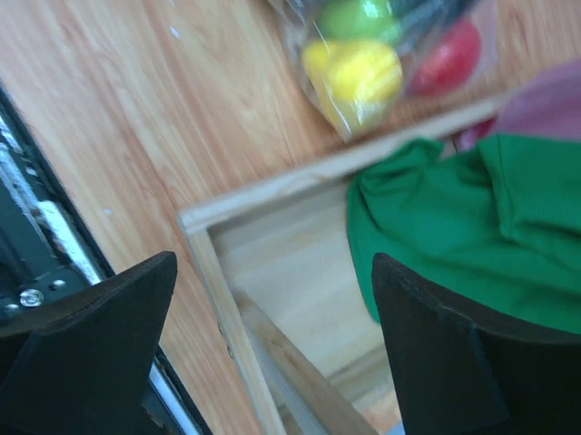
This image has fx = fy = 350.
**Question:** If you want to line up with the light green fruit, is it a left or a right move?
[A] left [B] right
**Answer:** B

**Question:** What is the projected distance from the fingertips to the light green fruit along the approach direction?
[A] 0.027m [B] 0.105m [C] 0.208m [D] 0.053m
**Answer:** C

